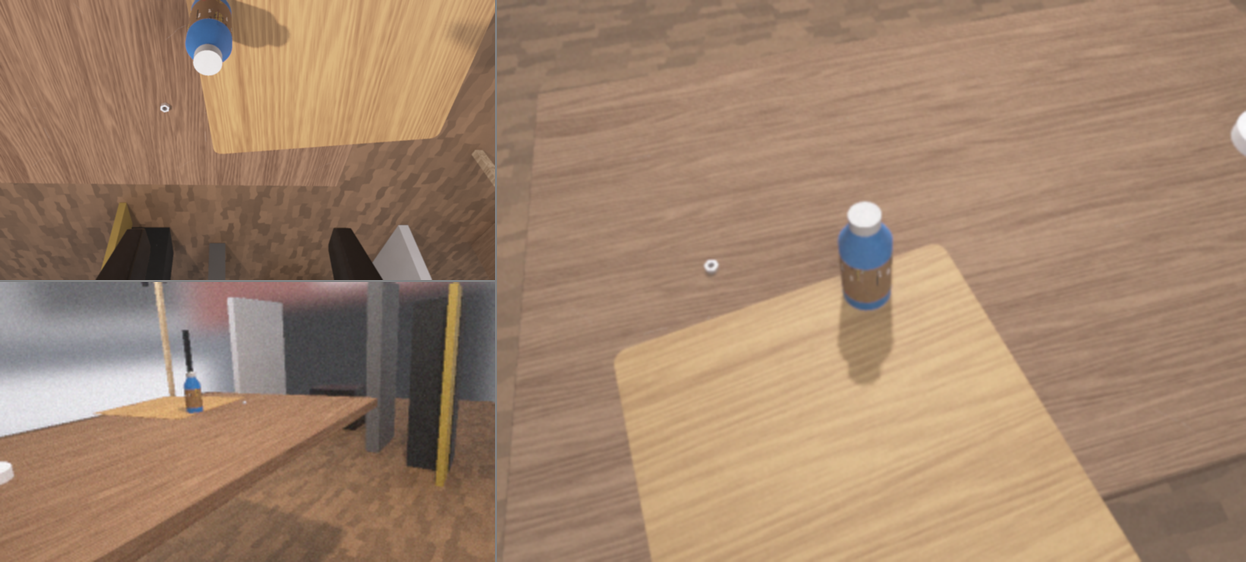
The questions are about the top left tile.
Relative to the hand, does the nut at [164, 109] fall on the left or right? Left
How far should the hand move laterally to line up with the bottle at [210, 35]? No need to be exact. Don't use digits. Three centimetres left
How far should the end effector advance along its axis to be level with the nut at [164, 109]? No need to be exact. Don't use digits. Thirty-seven centimetres
